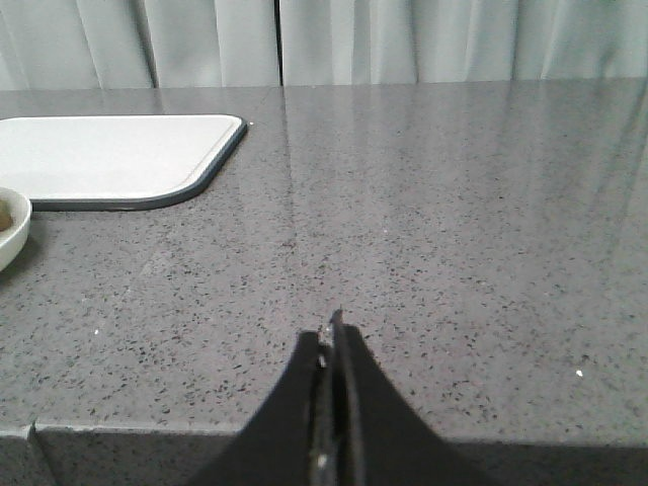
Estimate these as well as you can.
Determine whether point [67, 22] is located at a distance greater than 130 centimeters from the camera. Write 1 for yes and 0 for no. 0
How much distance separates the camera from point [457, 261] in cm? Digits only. 29.5
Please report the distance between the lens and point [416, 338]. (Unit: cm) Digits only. 23.7
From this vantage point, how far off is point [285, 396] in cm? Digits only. 8.4
